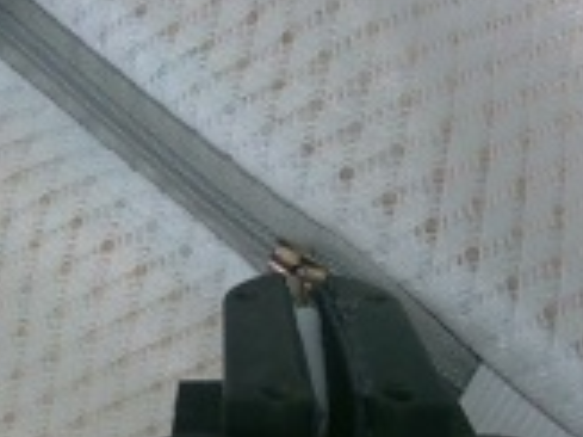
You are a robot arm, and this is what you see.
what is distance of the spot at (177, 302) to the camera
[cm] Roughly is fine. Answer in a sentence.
The camera is separated from the spot at (177, 302) by 13 centimetres.
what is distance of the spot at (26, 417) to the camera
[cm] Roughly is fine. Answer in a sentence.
The camera is separated from the spot at (26, 417) by 13 centimetres.
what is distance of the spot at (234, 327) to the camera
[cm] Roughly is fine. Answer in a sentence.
The camera is separated from the spot at (234, 327) by 9 centimetres.
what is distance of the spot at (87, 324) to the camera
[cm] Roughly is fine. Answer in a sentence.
The camera is separated from the spot at (87, 324) by 13 centimetres.
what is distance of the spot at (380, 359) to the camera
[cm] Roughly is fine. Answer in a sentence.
The camera is separated from the spot at (380, 359) by 8 centimetres.
